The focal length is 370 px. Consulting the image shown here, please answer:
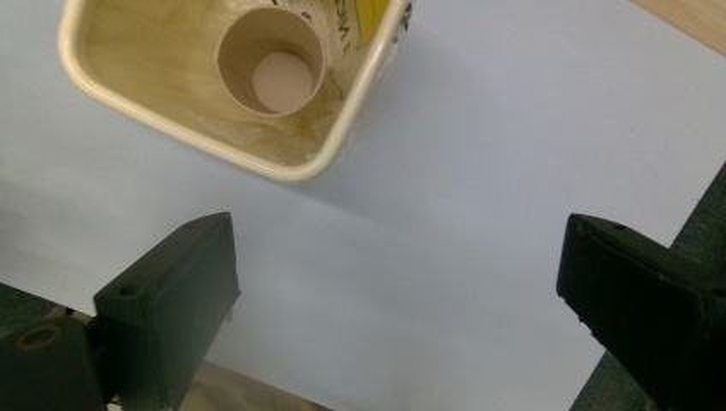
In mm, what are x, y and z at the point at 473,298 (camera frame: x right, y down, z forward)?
(116, 98, 388)

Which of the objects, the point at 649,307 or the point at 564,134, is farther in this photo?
the point at 564,134

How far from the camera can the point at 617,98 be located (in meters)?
0.352

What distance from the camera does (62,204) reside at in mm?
350

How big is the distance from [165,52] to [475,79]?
260mm

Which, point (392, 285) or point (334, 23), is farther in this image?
point (392, 285)

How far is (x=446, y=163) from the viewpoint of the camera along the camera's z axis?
36.0 cm

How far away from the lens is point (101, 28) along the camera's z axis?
205 millimetres

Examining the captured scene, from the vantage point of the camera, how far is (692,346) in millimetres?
60

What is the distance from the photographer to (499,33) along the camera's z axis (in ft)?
1.104

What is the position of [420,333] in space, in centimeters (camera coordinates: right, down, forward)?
(6.1, 13.5, 39.3)

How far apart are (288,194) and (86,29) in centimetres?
19.9

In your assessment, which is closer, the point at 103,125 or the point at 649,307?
the point at 649,307

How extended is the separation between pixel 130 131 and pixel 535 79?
37.8 cm

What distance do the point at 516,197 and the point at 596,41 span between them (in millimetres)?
159

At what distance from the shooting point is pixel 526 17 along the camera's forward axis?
33.4cm

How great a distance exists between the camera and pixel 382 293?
1.256 feet

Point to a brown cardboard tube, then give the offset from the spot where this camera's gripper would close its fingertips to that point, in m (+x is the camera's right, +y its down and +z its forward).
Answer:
(269, 60), offset (-0.089, -0.132, 0.210)
